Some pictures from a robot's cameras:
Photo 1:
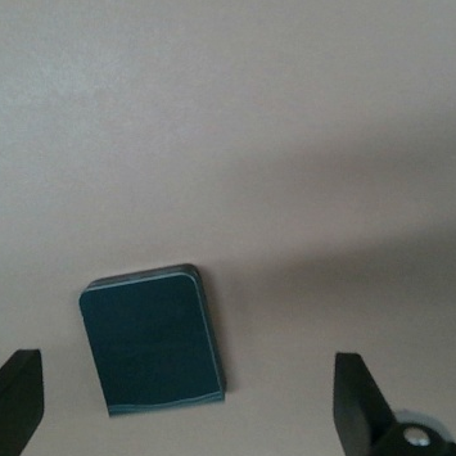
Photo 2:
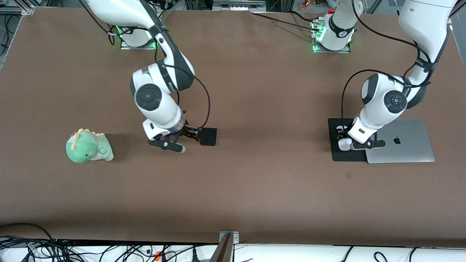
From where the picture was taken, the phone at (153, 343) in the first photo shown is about 29 centimetres away.
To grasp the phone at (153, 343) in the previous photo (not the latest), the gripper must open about 7 centimetres.
